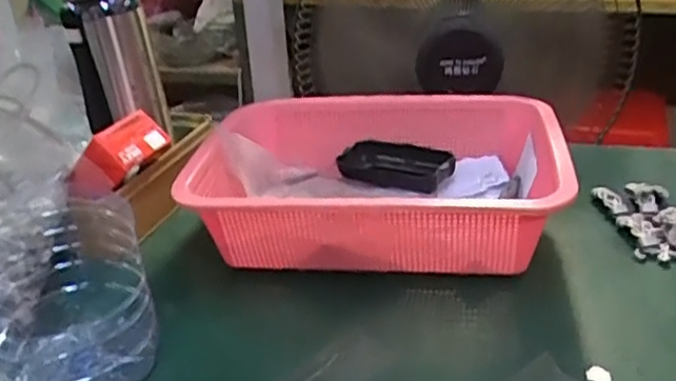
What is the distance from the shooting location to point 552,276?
51.0cm

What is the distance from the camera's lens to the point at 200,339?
0.48 m

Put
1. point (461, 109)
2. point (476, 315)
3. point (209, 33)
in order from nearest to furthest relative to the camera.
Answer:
1. point (476, 315)
2. point (461, 109)
3. point (209, 33)

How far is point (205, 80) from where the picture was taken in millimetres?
1699

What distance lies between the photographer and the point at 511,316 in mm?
471

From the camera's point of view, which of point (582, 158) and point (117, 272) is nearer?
point (117, 272)

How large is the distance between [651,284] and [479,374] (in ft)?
0.56

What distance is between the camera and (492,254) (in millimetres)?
491

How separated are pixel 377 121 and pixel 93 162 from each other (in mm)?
266

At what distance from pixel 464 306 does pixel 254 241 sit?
16.6cm

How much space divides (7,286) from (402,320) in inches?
11.31

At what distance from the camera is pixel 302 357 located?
1.545 ft

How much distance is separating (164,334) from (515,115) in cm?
36.1

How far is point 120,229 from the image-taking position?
454mm

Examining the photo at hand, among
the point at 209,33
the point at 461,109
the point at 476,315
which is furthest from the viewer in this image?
the point at 209,33

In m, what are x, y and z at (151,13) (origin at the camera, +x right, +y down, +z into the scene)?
(-0.482, -0.458, 1.735)

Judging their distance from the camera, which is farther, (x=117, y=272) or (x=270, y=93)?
(x=270, y=93)

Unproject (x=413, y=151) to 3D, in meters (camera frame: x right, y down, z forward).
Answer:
(0.070, -0.037, 0.622)

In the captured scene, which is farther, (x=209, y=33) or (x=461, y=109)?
(x=209, y=33)

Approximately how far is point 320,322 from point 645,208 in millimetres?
306

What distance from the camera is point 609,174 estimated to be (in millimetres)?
639

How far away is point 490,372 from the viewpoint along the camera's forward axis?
425mm

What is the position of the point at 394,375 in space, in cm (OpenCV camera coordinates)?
(3.6, 11.8, 43.1)
